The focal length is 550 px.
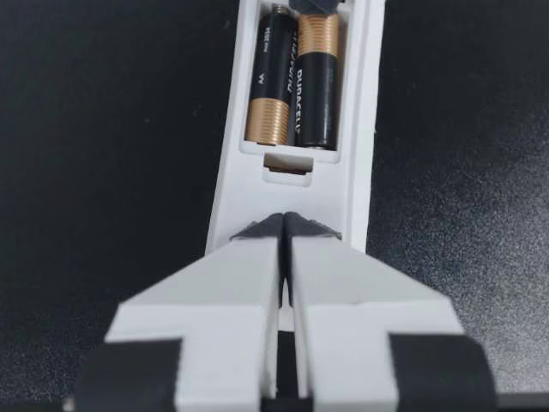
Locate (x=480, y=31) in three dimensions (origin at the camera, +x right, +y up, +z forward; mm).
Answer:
(80, 73, 231)

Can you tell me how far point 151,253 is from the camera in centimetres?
21.1

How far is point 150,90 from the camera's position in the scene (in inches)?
8.77

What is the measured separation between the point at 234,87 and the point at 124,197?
0.202 feet

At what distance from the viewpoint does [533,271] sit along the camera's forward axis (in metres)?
0.213

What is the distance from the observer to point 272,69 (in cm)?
19.8

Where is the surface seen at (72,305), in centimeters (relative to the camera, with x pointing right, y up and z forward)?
(-8.3, -3.9, 20.7)

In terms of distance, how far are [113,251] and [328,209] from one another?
0.086 meters

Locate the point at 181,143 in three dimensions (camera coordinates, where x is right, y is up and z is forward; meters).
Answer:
(-0.044, 0.024, 0.219)

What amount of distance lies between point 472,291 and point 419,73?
9.1 cm

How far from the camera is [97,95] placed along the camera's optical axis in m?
0.222

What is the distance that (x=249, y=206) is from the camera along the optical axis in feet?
0.609

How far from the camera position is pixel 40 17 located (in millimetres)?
227

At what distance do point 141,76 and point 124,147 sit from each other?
3.0cm

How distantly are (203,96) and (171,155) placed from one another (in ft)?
0.091

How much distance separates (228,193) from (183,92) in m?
0.060

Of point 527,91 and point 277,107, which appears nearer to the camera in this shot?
point 277,107

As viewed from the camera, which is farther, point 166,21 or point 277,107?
point 166,21

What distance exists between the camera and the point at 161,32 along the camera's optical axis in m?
0.227

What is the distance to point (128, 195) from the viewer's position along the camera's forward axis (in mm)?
215
